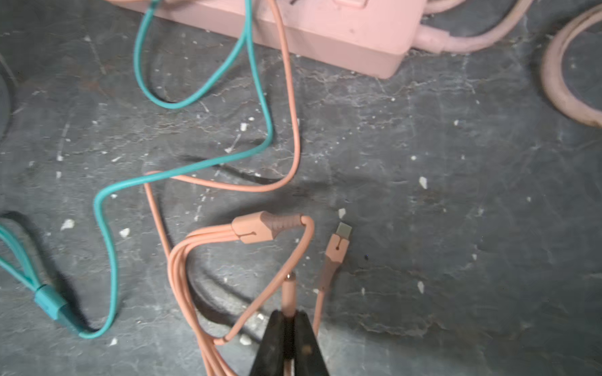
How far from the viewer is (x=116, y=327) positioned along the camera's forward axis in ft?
0.504

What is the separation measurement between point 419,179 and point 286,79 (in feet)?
0.342

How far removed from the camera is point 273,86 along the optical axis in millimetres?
154

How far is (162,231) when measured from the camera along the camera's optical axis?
0.506 ft

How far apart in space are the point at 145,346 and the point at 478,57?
275 mm

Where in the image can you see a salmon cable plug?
(288, 293)

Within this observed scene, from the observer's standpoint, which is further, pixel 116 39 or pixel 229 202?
pixel 116 39

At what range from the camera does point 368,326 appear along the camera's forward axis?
135 millimetres

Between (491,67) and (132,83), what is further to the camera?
(132,83)

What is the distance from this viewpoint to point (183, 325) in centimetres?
14.8

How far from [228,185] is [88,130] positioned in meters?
0.127

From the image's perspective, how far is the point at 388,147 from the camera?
14.2cm

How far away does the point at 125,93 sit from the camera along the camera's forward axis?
6.64 inches

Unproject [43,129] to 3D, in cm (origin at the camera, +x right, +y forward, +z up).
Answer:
(-20.9, 17.6, 4.4)

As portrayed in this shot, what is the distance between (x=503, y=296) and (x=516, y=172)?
65 mm

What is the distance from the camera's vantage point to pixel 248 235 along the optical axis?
13.4 cm

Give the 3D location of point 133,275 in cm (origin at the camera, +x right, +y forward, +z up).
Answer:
(-11.9, 15.5, -5.8)
